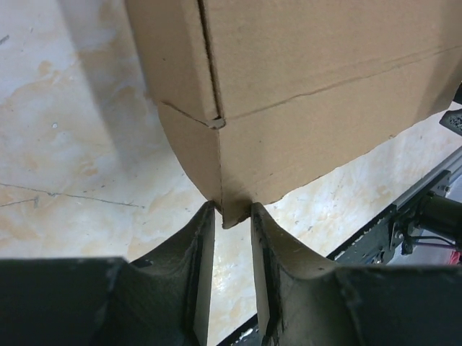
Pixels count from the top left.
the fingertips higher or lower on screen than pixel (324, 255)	higher
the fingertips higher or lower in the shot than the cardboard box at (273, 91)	lower
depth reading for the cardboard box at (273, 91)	11.6 cm
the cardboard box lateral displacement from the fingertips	1.5 cm right
